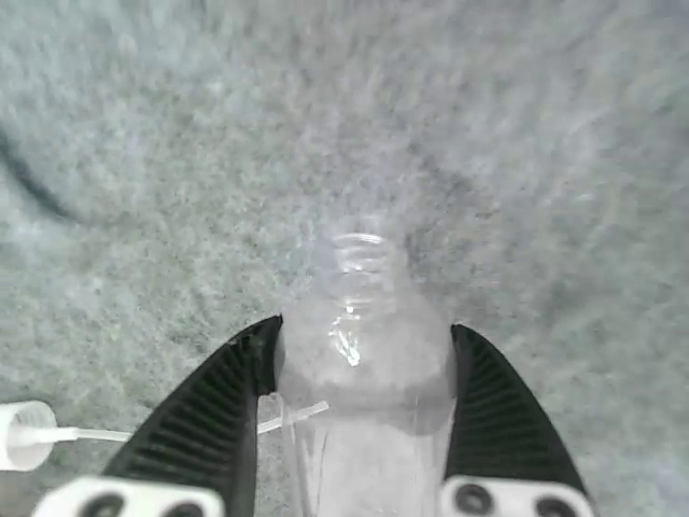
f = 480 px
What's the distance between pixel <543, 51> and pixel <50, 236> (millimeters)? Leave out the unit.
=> 164
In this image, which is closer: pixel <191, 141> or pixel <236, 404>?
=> pixel <236, 404>
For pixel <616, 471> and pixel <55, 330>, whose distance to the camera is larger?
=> pixel <616, 471>
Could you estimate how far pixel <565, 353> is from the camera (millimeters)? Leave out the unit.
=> 180
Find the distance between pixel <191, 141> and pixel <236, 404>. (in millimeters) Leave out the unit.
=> 83
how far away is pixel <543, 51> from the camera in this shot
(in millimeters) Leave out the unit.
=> 146
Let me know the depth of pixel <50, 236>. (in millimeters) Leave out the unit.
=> 156
